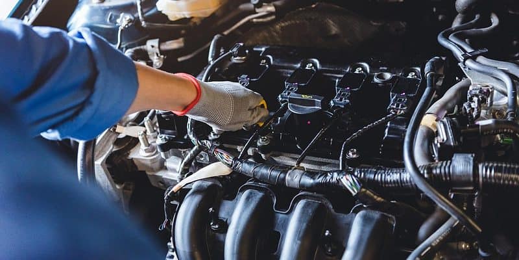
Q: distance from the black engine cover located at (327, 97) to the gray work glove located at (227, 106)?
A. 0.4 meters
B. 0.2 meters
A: B
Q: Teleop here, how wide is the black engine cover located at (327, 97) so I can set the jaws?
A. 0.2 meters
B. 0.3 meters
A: A
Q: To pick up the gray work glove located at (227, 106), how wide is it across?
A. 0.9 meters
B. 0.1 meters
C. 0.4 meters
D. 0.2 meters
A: B
